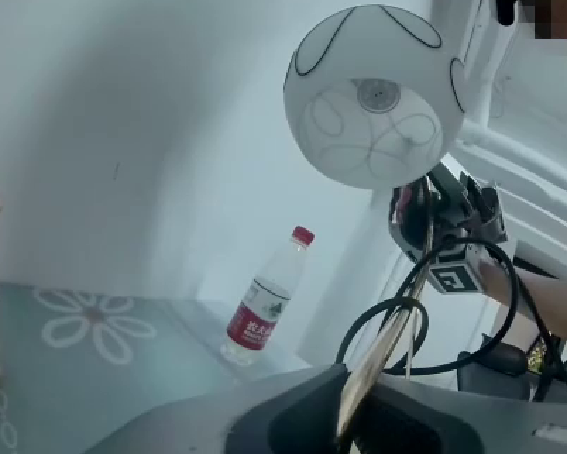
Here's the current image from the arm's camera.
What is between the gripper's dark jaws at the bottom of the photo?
a thin, shiny gold-coloured rod
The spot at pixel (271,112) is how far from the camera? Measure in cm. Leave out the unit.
41.2
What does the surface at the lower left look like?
It is a pale green surface with a light flower pattern.
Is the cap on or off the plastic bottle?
on
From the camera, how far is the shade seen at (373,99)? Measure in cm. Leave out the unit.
10.1
